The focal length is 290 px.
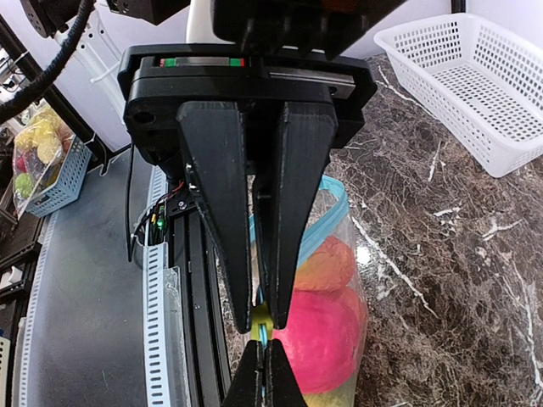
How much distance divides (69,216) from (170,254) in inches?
15.21

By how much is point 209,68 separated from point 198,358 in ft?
1.115

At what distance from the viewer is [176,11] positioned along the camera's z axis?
0.156 metres

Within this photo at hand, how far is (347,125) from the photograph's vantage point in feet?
0.398

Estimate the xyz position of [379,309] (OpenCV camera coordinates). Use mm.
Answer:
(128, 117, 289)

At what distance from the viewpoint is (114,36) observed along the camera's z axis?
1.569 feet

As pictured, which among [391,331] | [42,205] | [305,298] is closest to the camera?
[305,298]

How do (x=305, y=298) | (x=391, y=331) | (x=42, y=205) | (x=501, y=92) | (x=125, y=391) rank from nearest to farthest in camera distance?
(x=305, y=298) → (x=391, y=331) → (x=125, y=391) → (x=501, y=92) → (x=42, y=205)

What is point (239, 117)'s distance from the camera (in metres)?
0.086

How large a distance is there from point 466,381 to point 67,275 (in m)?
0.676

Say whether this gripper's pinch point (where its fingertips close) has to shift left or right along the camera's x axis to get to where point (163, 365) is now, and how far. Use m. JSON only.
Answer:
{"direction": "left", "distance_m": 0.132}

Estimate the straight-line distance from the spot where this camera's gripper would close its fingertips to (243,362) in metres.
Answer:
0.019

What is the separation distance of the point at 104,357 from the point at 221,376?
0.666 feet

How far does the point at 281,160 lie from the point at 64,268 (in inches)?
24.22

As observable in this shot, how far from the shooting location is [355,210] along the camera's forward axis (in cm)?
37.2

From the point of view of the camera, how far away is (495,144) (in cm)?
26.0

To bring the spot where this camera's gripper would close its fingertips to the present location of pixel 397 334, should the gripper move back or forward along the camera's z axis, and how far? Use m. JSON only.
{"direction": "forward", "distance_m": 0.173}

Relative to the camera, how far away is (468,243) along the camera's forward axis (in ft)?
0.947

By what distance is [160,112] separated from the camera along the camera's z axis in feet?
0.297

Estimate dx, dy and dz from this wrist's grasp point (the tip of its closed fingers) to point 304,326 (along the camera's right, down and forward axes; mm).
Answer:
(24, 23, 72)

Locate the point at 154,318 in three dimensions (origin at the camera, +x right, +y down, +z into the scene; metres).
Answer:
(-0.155, 0.163, 0.374)

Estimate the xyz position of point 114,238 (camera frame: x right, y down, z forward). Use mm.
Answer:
(-285, 66, 502)

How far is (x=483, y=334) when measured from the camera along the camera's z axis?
0.744 ft

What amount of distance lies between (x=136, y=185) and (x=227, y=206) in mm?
553

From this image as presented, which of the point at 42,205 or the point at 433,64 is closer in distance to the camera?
the point at 433,64
